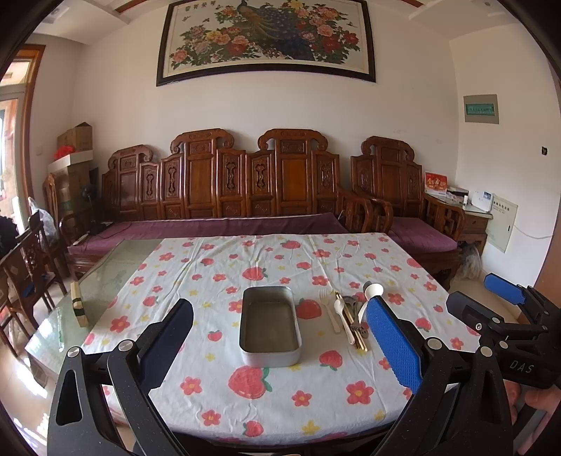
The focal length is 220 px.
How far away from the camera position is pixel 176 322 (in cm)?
9.2

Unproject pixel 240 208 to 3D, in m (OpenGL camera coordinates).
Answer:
(-0.297, 0.223, -1.565)

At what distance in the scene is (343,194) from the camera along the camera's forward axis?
1419mm

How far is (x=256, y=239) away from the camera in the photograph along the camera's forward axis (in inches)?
36.79

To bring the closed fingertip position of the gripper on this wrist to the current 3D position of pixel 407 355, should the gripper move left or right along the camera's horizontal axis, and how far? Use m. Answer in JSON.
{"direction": "right", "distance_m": 0.051}

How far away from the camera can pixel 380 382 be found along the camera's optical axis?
0.324m

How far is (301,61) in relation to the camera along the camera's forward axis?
124.2 centimetres

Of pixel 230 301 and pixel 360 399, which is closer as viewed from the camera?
pixel 360 399

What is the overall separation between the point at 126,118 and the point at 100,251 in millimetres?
1186

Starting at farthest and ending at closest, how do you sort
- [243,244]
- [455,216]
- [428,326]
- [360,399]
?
[455,216]
[243,244]
[428,326]
[360,399]

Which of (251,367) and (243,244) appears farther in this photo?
(243,244)

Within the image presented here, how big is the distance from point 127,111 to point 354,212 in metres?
2.038

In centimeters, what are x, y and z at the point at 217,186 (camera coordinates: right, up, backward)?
(-46.5, 38.9, -152.5)

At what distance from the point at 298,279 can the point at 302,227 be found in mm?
716

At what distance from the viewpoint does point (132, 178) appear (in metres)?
1.475

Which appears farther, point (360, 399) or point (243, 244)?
point (243, 244)

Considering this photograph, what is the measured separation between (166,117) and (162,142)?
0.220 metres

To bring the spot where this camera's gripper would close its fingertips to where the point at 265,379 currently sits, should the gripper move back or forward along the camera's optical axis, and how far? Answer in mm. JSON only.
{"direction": "forward", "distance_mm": 223}

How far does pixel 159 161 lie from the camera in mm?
1477

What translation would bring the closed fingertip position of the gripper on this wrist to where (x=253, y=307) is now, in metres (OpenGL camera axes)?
(-0.070, -0.144, -0.412)

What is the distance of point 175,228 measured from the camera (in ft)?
4.406

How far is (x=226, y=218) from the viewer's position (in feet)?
4.970

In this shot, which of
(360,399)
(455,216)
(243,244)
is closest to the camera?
(360,399)

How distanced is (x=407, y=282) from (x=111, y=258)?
3.913 feet

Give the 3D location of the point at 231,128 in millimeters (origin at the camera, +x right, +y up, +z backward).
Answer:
(-369, 835, -1456)

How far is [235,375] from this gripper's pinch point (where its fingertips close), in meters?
0.337

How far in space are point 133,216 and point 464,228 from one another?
258.3 centimetres
